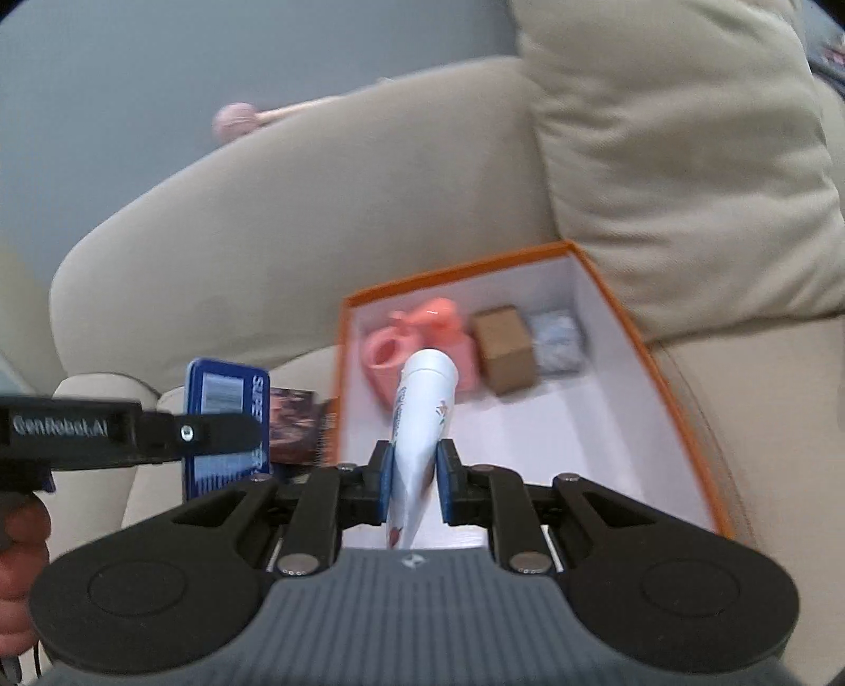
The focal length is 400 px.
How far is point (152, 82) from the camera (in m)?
0.456
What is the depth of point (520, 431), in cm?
36.6
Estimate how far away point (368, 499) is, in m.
0.089
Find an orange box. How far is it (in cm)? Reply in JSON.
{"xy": [611, 425], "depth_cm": 33.7}
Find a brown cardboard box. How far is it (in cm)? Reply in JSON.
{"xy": [506, 351], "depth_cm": 35.5}
